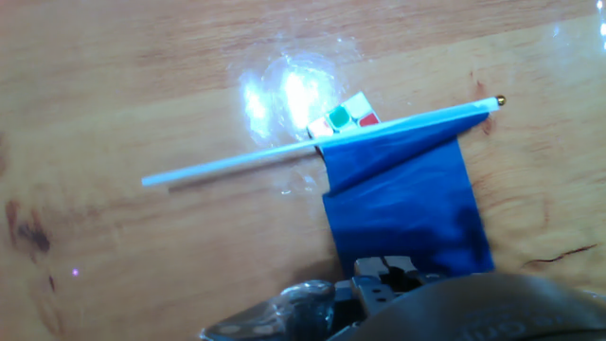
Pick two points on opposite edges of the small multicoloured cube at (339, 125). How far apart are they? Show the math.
Physical size: about 4.8 cm
Edge pixels: (321, 137), (370, 106)
Apparent size = sqrt((370 - 321)^2 + (137 - 106)^2) = 58 px
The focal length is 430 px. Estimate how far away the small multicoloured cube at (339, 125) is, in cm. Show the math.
Depth = focal length * physical size / apparent size = 430 * 4.8 / 58 = 35.6 cm
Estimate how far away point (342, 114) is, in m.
0.354
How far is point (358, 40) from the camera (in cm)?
40.8
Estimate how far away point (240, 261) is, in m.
0.414
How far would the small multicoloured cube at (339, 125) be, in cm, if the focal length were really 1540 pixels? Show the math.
Depth = focal length * physical size / apparent size = 1540 * 4.8 / 58 = 127.4 cm
